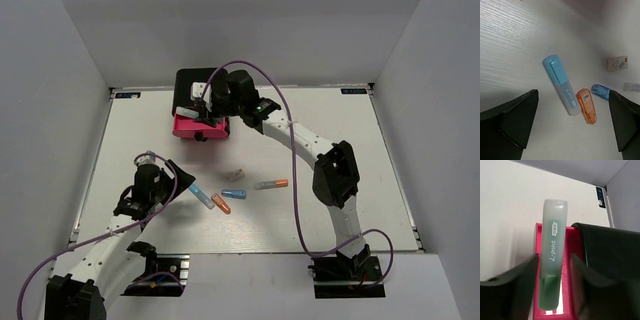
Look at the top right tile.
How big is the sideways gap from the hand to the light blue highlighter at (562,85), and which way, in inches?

left 0.8

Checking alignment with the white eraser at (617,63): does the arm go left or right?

right

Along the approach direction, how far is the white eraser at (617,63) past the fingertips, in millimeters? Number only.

130

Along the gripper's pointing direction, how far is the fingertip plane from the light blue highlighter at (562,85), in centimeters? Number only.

4.7

